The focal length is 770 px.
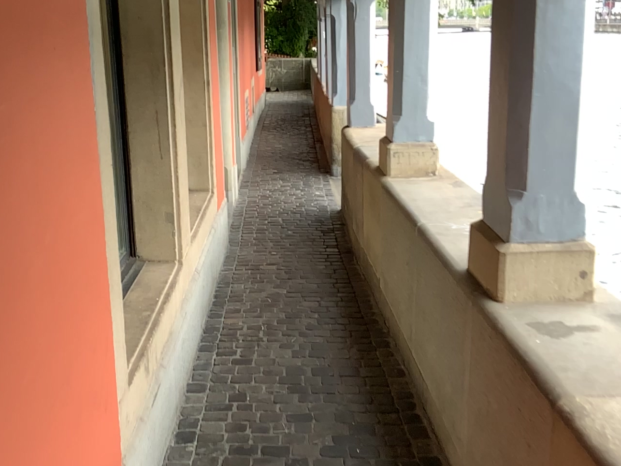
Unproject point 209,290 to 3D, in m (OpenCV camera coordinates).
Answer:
(-0.61, 0.35, 4.58)

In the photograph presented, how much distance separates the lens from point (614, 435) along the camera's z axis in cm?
160

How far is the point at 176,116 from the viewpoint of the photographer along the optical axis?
11.4 ft

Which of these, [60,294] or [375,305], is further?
[375,305]

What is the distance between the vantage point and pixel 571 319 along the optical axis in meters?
2.19

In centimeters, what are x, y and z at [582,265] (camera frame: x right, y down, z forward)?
(82, 10, 239)

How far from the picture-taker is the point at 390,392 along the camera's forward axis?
3298mm

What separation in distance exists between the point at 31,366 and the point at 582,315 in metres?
1.51

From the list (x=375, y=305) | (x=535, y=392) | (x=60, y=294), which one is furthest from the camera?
(x=375, y=305)

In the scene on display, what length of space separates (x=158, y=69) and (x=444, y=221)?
1363 millimetres

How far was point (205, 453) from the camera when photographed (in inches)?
109

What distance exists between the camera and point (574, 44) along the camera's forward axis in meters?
2.21

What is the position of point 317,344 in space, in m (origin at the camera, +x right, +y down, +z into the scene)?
(0.03, 0.55, 3.78)

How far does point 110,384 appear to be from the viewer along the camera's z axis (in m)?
2.04

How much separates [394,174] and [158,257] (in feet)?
5.00

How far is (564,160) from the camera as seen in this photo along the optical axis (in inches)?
90.3

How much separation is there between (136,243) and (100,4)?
3.16ft

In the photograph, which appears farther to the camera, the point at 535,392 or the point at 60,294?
the point at 535,392

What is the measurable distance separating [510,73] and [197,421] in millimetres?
1741

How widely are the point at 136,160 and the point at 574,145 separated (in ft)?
5.71

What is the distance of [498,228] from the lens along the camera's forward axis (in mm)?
2414

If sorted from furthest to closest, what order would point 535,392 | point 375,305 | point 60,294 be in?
point 375,305 > point 535,392 > point 60,294
